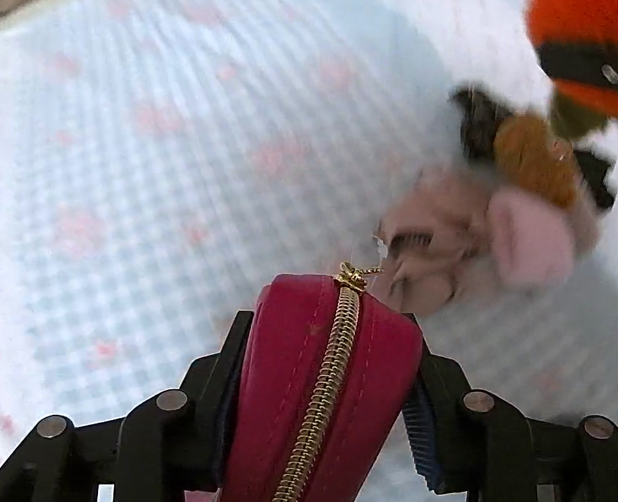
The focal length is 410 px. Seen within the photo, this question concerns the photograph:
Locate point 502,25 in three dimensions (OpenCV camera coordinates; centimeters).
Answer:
(22.7, -26.3, 39.5)

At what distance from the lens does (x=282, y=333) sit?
89 millimetres

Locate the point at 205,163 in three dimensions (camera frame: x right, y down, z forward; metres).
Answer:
(-0.081, -0.067, 0.309)

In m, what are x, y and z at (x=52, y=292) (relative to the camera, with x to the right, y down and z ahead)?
(-0.191, 0.034, 0.264)

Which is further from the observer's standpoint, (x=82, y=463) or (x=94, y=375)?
(x=94, y=375)

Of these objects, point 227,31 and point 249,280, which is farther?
point 227,31

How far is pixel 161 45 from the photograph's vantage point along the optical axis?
365 mm

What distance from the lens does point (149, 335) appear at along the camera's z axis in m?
0.255

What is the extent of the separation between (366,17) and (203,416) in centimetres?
42.8

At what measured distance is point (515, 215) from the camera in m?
0.266

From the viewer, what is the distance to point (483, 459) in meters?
0.062

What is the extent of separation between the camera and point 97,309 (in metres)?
0.261

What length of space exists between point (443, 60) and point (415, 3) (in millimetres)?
104

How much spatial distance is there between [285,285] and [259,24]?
1.222 feet

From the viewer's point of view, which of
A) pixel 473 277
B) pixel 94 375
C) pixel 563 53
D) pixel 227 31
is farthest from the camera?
pixel 227 31

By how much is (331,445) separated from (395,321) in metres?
0.032

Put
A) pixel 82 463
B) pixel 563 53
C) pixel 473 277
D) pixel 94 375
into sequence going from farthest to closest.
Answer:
pixel 473 277 → pixel 94 375 → pixel 563 53 → pixel 82 463

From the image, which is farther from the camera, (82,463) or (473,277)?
(473,277)

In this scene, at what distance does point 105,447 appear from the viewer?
7.0 cm

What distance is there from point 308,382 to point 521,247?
0.786 ft

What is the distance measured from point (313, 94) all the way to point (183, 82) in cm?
12.1

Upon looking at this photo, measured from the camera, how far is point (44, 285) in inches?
10.47

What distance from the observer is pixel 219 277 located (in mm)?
272
